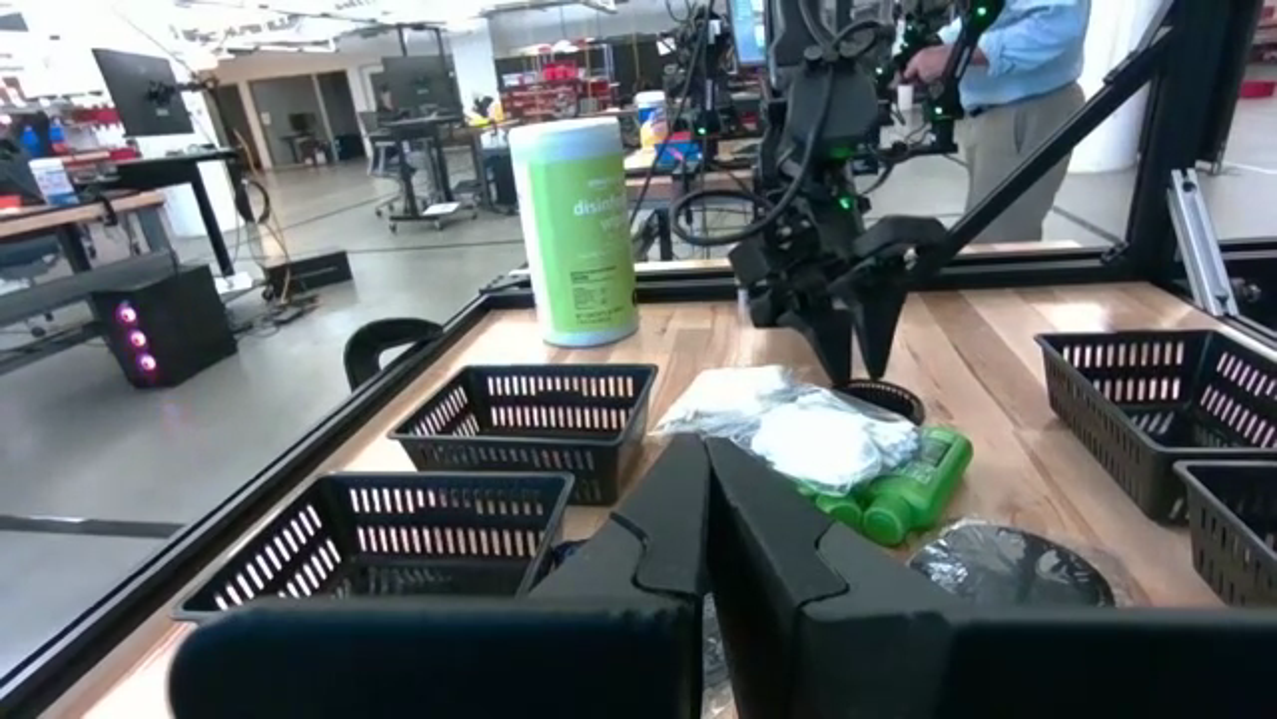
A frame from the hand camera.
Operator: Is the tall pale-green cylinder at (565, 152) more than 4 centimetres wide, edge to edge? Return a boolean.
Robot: true
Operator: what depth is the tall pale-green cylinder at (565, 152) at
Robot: about 59.5 centimetres
